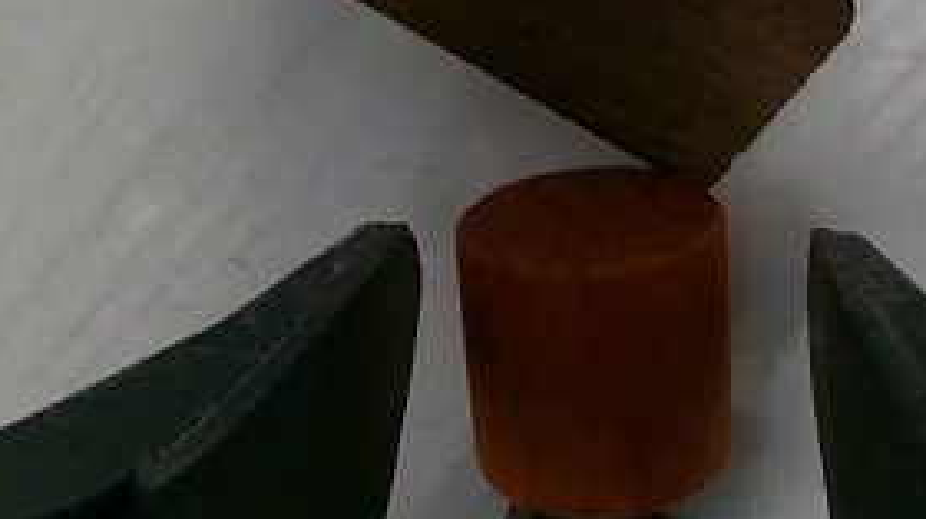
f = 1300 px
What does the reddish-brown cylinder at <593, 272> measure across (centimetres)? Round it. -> About 3cm
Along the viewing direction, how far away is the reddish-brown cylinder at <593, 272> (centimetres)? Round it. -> About 13cm
